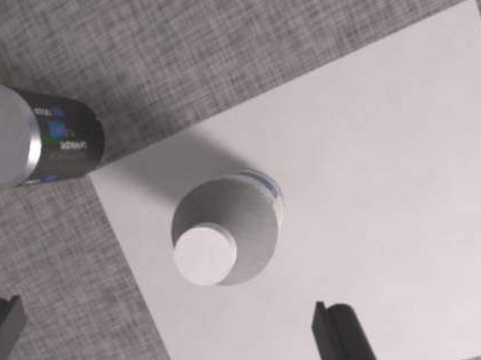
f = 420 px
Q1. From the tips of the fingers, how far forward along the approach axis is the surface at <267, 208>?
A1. 4.6 inches

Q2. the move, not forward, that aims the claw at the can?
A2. Left 4.5 inches, up 0.2 inches

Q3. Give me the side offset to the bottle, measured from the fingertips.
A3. Right 1.2 inches

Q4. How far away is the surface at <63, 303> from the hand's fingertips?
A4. 13.3 inches

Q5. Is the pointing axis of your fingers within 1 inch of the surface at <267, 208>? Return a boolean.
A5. False

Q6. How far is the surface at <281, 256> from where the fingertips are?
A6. 10.1 inches

